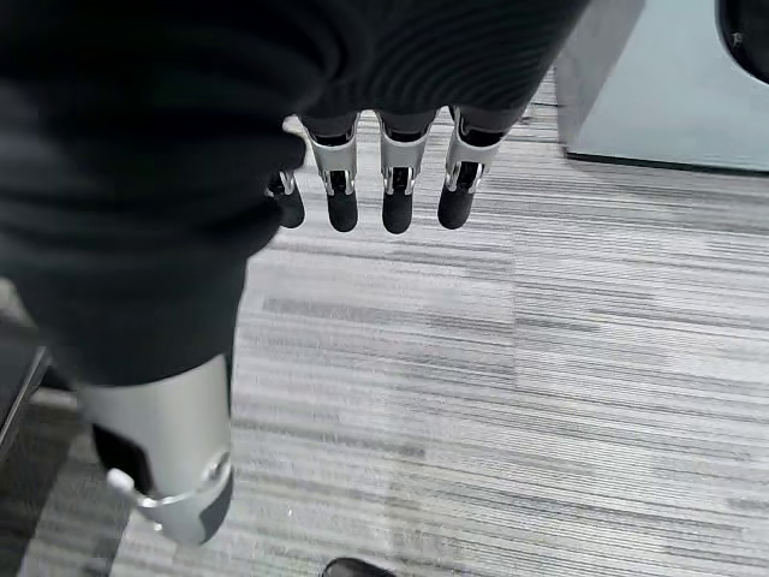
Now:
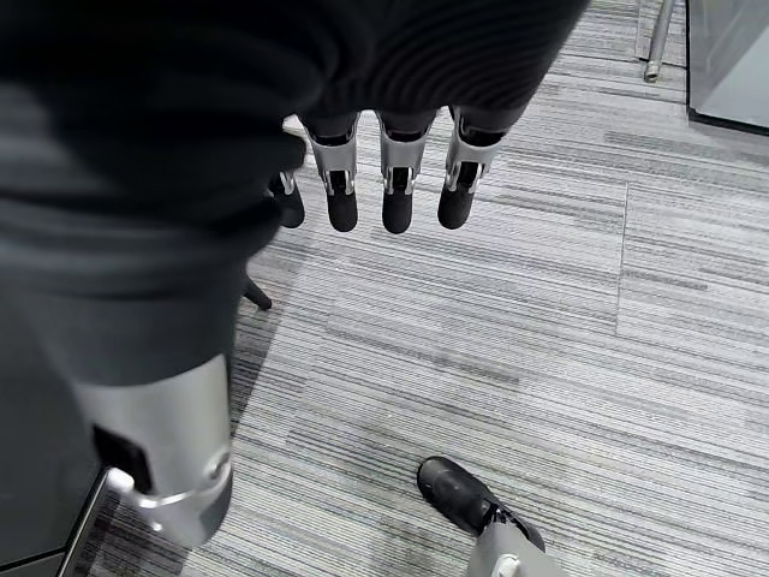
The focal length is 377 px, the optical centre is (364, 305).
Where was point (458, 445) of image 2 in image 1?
[365, 536]
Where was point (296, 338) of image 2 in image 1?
hidden
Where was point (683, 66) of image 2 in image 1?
[553, 105]
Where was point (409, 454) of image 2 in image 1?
[312, 556]
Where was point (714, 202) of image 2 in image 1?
[596, 239]
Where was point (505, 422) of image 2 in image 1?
[413, 502]
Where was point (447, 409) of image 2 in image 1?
[352, 495]
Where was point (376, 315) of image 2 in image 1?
[272, 396]
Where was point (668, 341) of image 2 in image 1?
[567, 390]
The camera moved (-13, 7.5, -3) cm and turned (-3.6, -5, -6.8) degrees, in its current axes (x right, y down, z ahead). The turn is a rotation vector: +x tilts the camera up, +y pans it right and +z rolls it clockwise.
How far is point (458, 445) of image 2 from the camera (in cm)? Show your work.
In image 1: (365, 536)
Lens distortion: small
Corrected for the turn = (365, 536) rotated by (3.6, 5, 6.8) degrees = (372, 505)
Shift in x = 372 - 458 = -86 px
Pixels from centre = 372 - 364 = 8 px
Depth = (focal length * move right - pixels from centre * move ahead) / shift = (377 * (-13) - 8 * (-3)) / (-86) = (-4901 - (-24)) / (-86) = -4877 / (-86) = 56.7 cm
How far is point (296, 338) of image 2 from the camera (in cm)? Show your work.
In image 1: hidden, so can't triangulate
Depth ~ 66.6 cm
